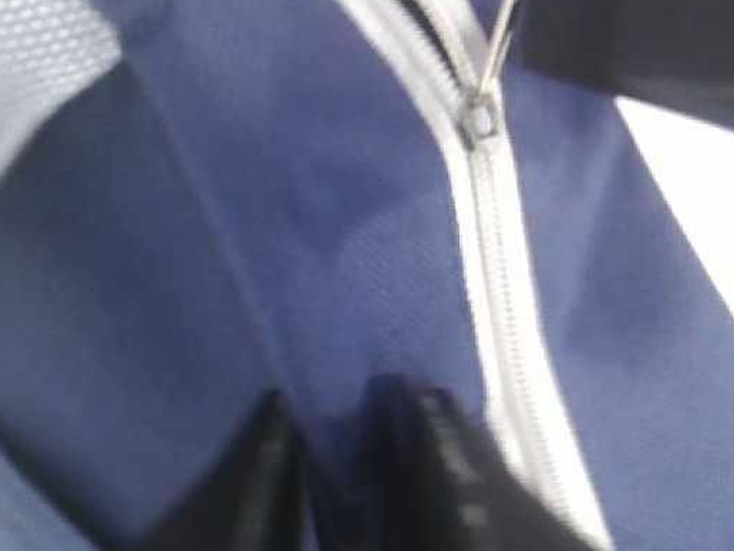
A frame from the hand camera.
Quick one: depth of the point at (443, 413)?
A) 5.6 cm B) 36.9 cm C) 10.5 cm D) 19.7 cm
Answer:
C
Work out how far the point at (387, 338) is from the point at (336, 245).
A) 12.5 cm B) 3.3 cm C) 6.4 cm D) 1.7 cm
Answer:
D
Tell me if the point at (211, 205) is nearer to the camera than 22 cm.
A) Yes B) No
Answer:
A
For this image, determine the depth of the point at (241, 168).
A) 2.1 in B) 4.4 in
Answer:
B
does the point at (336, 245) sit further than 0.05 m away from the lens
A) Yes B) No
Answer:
A
